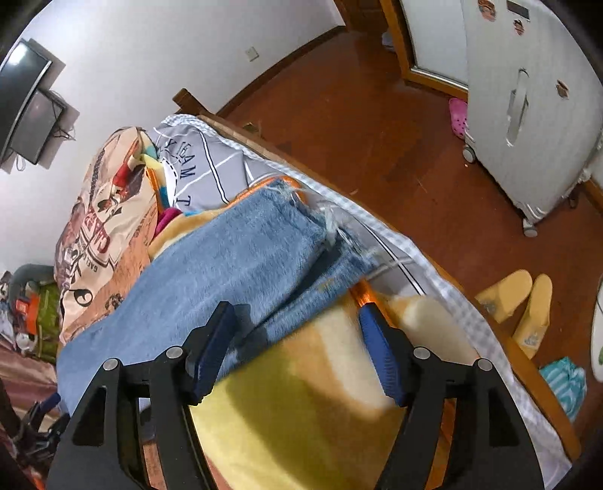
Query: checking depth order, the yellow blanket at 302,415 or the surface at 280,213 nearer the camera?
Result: the yellow blanket at 302,415
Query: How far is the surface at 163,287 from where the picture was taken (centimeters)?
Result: about 16.5 centimeters
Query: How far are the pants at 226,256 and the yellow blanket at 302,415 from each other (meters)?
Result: about 0.103 meters
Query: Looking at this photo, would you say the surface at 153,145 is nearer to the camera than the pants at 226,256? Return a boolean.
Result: false
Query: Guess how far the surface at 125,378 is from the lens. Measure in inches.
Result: about 2.2 inches
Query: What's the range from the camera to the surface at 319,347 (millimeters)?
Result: about 101 millimeters
